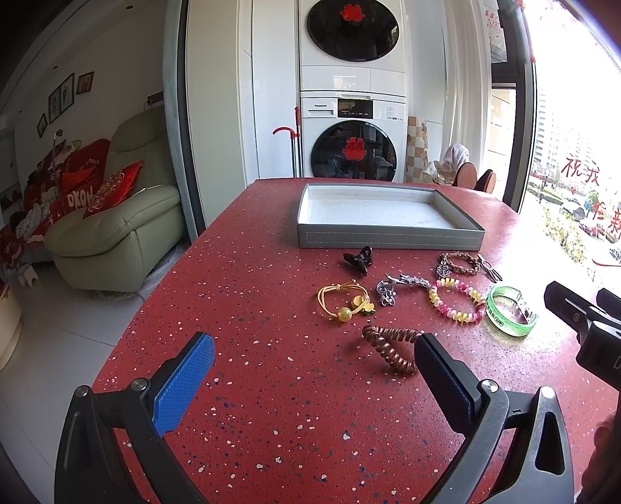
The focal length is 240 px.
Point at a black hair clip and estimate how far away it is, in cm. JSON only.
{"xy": [363, 259], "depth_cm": 28.1}
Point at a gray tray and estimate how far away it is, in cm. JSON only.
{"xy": [337, 216], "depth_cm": 41.4}
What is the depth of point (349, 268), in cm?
29.1
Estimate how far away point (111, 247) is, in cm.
74.1
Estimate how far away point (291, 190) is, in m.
0.57
